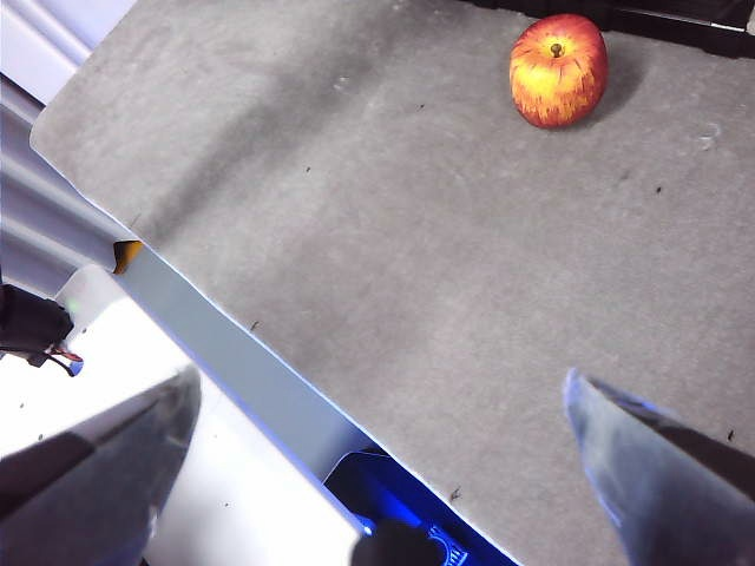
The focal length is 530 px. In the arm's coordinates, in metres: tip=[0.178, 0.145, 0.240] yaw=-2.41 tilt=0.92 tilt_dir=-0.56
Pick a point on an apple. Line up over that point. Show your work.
Apple: at (557, 70)
Where the gripper would land: (510, 498)
Error right in the image ≈ 0.069 m
Error up in the image ≈ 0.262 m
Image right, in the arm's axes = (cos(yaw), sin(yaw)) = (cos(-2.41), sin(-2.41)) = (-0.744, -0.668)
Image up, in the arm's axes = (-sin(yaw), cos(yaw)) = (0.668, -0.744)
Move = error right × image right + error up × image up = 0.069 × (-0.744, -0.668) + 0.262 × (0.668, -0.744) = (0.124, -0.241) m
Target = tip + move = (0.178, 0.145) + (0.124, -0.241) = (0.302, -0.096) m
Distance to move = √(0.124² + (-0.241)²) = 0.271 m
Lined up before the move (within 0.02 m)? 0.271 ≥ 0.02, so no
